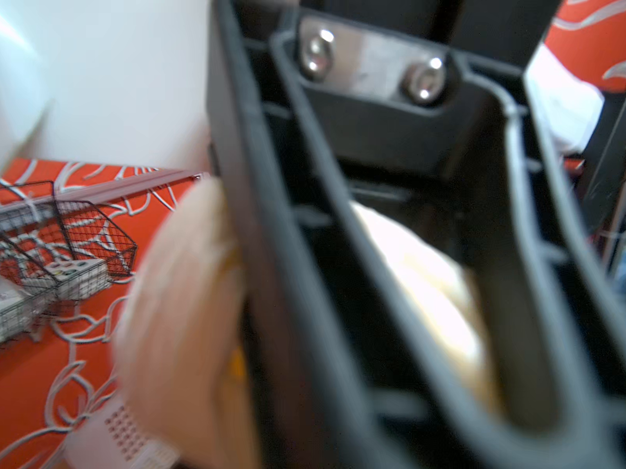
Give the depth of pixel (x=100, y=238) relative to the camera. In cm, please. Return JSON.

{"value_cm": 54.6}

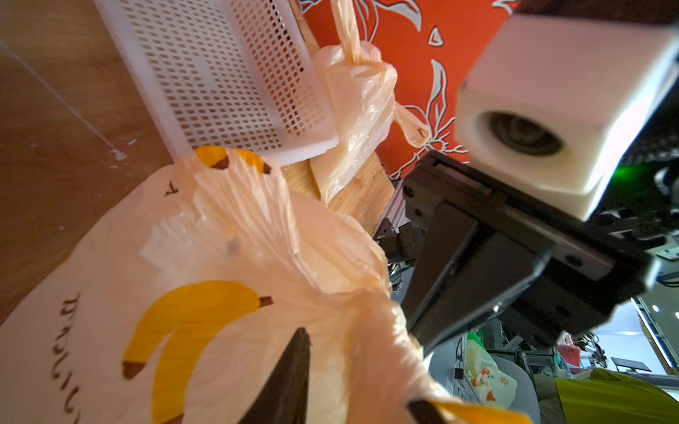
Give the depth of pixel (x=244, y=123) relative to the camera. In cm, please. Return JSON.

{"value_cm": 39.0}

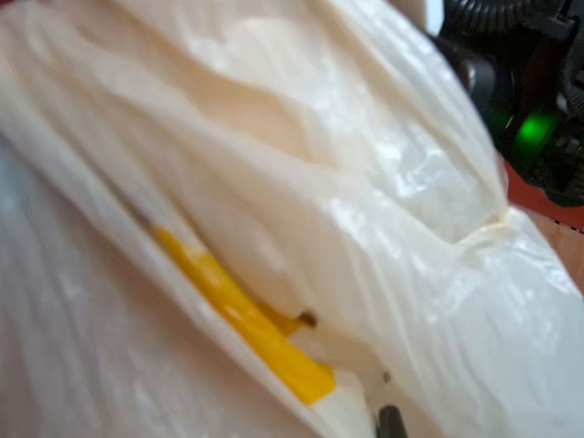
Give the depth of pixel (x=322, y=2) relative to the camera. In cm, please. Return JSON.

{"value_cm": 6.2}

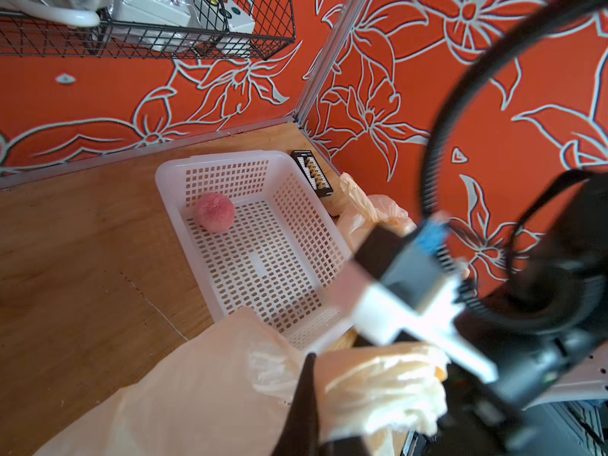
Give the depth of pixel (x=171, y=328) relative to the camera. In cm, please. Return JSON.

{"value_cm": 40.1}

